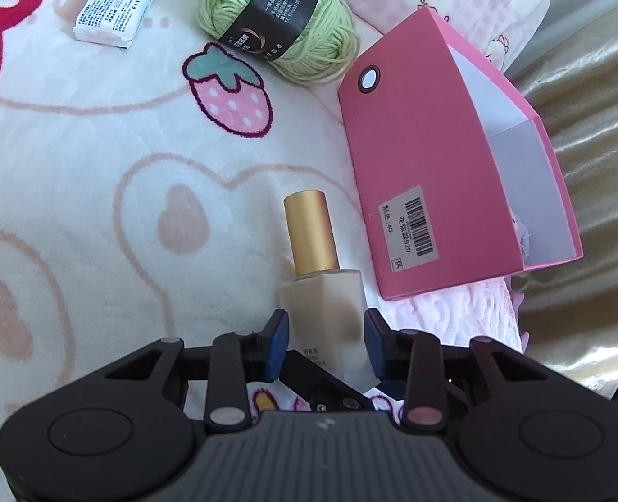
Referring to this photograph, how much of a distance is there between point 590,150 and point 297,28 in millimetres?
674

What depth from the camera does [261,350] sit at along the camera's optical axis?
0.106 metres

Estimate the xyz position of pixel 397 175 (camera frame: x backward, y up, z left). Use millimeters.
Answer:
(-219, 51, -60)

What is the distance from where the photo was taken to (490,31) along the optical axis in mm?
376

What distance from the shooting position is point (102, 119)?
5.75 inches

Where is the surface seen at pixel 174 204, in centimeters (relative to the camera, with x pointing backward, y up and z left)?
(-16.2, 2.3, 6.9)

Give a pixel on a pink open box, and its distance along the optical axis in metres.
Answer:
(411,187), 0.210 metres

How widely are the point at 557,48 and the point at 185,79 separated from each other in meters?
0.747

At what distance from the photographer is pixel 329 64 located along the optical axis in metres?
0.215

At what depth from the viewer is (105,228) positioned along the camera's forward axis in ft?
0.449

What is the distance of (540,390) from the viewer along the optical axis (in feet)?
0.190

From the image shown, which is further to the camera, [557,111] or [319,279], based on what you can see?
[557,111]

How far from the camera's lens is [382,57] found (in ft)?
0.740

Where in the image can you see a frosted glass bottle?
(320, 300)

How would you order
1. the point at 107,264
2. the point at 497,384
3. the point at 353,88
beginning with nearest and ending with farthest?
the point at 497,384
the point at 107,264
the point at 353,88

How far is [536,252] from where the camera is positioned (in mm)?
365

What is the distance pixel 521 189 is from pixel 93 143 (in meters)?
0.466

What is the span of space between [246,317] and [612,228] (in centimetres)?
71.2

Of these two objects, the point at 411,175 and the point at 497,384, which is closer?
the point at 497,384
